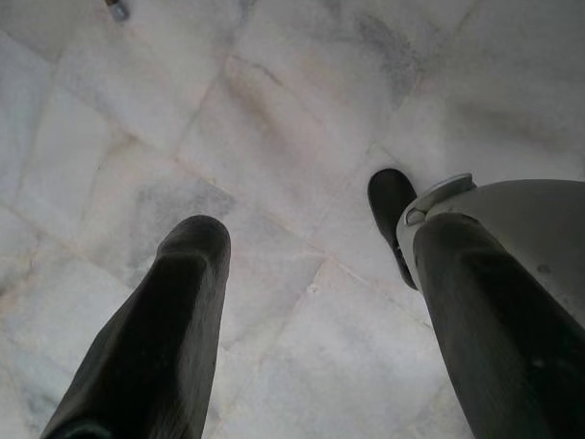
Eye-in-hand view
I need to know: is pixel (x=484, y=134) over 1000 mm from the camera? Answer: no
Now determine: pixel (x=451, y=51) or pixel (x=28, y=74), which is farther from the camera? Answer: pixel (x=28, y=74)
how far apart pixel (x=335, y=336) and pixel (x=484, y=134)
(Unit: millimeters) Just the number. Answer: 380
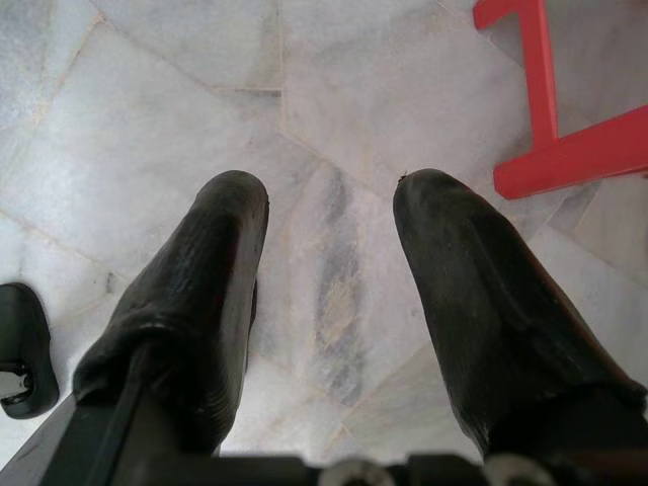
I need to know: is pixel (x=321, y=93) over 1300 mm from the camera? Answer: no
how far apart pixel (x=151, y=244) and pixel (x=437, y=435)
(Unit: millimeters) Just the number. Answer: 552
